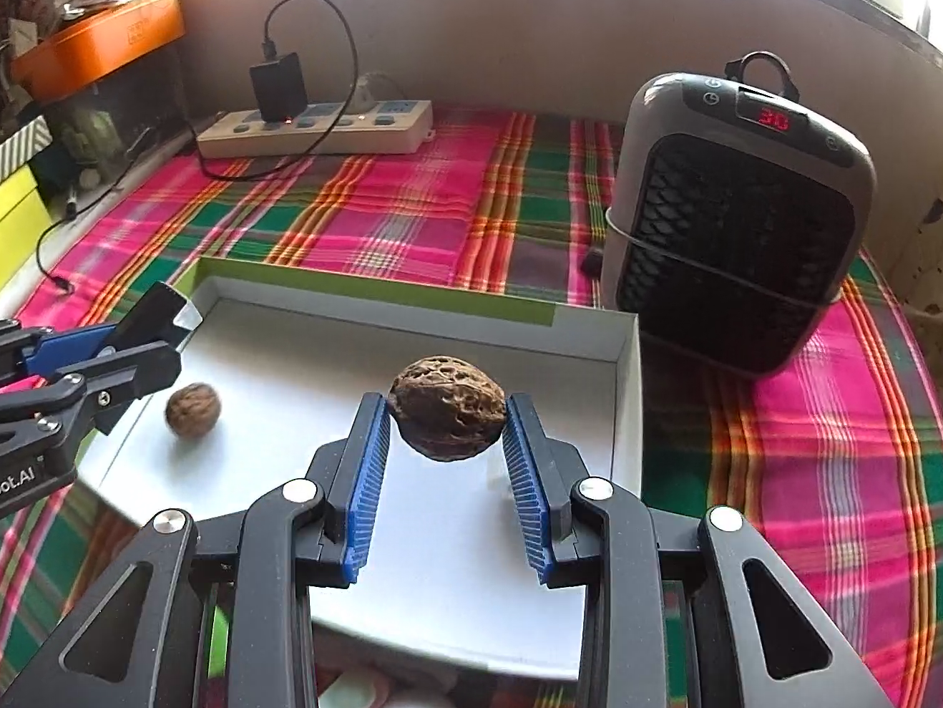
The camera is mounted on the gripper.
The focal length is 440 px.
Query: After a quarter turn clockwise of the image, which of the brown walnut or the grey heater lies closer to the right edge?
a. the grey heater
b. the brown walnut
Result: a
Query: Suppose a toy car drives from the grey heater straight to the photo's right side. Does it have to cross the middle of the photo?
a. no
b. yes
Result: a
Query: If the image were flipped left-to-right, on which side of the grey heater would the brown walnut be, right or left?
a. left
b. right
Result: b
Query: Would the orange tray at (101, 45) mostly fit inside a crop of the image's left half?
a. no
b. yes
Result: b
